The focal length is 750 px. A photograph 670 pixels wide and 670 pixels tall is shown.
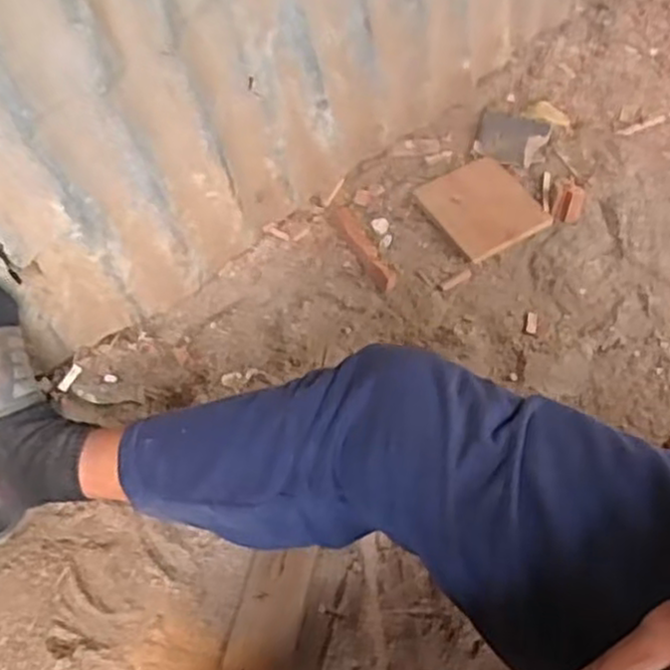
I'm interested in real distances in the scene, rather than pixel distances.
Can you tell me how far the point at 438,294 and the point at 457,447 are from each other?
0.434 m

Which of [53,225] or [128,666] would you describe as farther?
[53,225]

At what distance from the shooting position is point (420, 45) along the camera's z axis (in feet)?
3.134

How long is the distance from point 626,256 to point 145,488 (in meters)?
0.627

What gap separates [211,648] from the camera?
68.4 centimetres

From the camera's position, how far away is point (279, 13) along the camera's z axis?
0.830m

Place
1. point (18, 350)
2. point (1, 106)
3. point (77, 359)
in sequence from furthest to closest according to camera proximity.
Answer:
point (77, 359), point (18, 350), point (1, 106)

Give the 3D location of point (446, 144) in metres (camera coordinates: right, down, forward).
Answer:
(0.159, -0.258, 1.018)

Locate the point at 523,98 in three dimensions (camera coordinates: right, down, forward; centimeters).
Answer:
(28.1, -34.4, 107.5)

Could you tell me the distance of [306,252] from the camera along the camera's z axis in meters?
0.932

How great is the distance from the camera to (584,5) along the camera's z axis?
3.778ft

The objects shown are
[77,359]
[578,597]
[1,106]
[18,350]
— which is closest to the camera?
[578,597]

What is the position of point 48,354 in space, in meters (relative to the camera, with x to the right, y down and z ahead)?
(-0.297, 0.023, 0.832)

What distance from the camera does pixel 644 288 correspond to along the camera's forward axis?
0.869 m

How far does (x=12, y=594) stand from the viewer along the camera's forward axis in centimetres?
73.5

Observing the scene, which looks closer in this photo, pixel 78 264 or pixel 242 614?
pixel 242 614

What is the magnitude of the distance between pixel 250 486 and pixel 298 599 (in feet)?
0.466

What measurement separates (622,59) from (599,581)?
89.8cm

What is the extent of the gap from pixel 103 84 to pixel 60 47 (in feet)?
0.158

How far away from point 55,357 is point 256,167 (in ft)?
1.004

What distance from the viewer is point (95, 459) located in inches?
27.79

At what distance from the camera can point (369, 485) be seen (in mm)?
495
